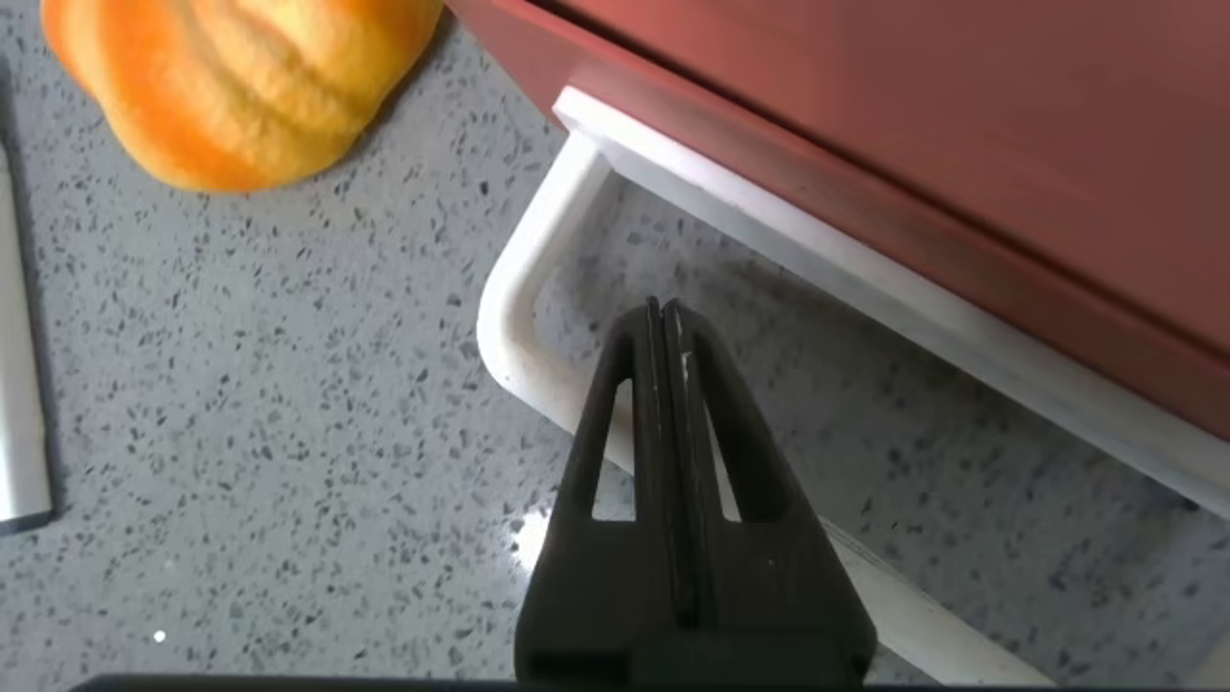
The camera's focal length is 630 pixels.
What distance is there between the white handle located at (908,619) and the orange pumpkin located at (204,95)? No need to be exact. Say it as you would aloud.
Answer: eighteen centimetres
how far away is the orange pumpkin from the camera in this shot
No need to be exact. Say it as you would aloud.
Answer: fourteen centimetres
